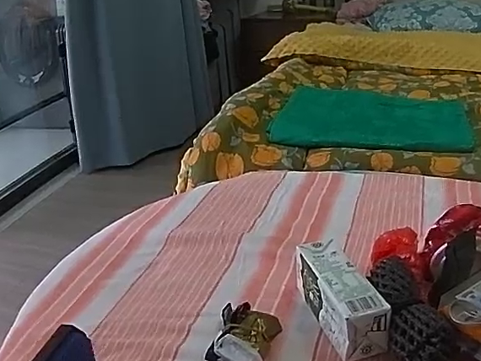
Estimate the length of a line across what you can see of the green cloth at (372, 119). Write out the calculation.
Physical span: about 34.2 cm
Edges: (276, 116), (469, 123)
Span in the image = sqrt((469 - 276)^2 + (123 - 116)^2) = 193 px
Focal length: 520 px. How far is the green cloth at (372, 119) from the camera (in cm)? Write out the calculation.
Depth = focal length * physical span / span in the image = 520 * 34.2 / 193 = 92.1 cm
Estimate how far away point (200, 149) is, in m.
0.801
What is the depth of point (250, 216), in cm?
61.9
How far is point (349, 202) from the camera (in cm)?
64.3
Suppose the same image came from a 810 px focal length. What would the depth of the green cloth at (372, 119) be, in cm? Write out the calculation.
Depth = focal length * physical span / span in the image = 810 * 34.2 / 193 = 143.5 cm
